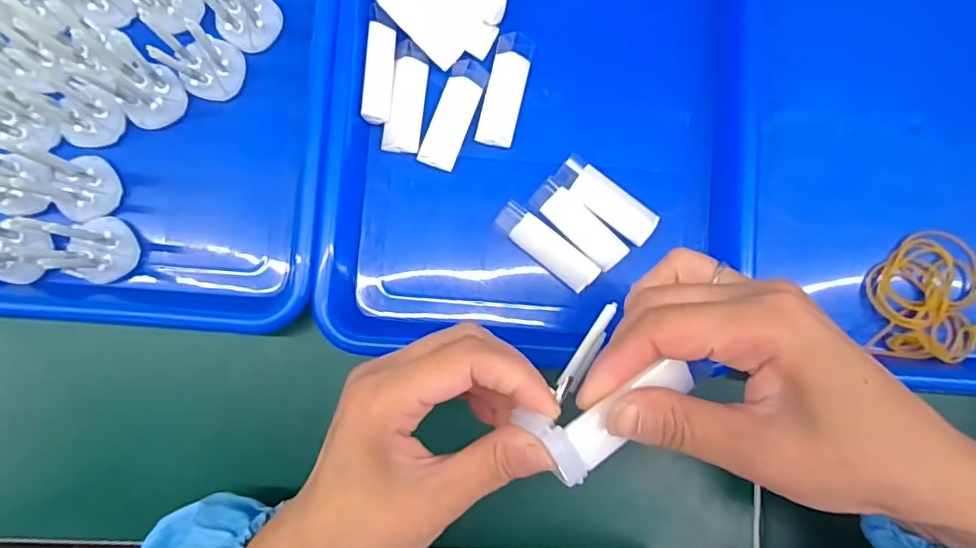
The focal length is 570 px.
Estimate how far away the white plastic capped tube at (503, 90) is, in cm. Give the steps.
Edges: (520, 33), (492, 146)
Real span ≈ 7.1 cm
Span in pixels = √((520 - 492)² + (146 - 33)²) = 116 px
Depth = focal length × real span / span in pixels = 570 × 7.1 / 116 = 34.9 cm
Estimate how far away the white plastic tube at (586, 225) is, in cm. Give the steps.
Edges: (539, 188), (619, 261)
Real span ≈ 6.5 cm
Span in pixels = √((619 - 539)² + (261 - 188)²) = 108 px
Depth = focal length × real span / span in pixels = 570 × 6.5 / 108 = 34.3 cm
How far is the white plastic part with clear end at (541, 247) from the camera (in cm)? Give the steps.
Edges: (500, 210), (591, 283)
Real span ≈ 7.0 cm
Span in pixels = √((591 - 500)² + (283 - 210)²) = 117 px
Depth = focal length × real span / span in pixels = 570 × 7.0 / 117 = 34.1 cm
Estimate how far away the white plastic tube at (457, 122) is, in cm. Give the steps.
Edges: (476, 61), (433, 167)
Real span ≈ 7.0 cm
Span in pixels = √((476 - 433)² + (167 - 61)²) = 114 px
Depth = focal length × real span / span in pixels = 570 × 7.0 / 114 = 35.0 cm
